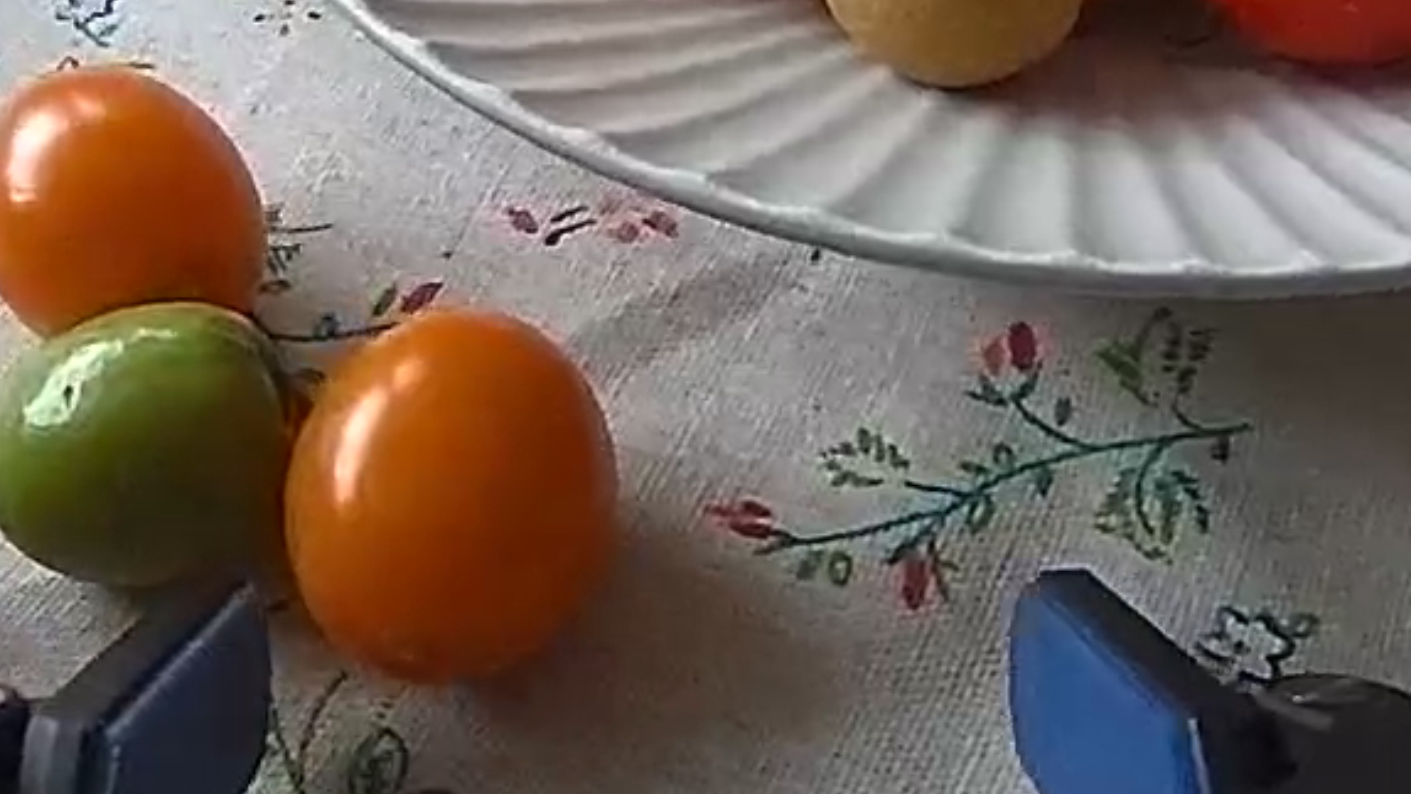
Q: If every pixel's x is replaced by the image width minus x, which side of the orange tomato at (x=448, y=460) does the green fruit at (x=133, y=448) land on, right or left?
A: right
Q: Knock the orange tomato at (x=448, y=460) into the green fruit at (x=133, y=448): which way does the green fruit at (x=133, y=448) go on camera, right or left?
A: left
